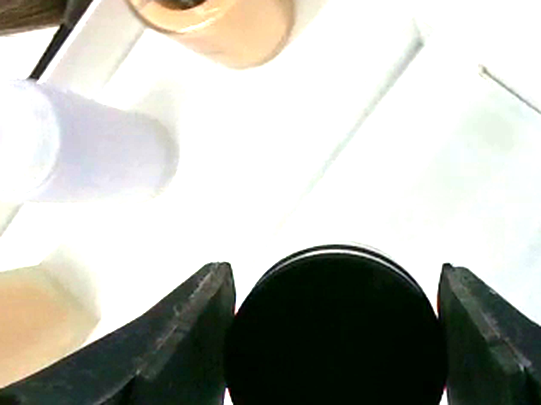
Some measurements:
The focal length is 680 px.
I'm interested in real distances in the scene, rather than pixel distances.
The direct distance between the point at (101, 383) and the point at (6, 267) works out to 17.9 cm.
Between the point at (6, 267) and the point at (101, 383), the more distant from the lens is the point at (6, 267).
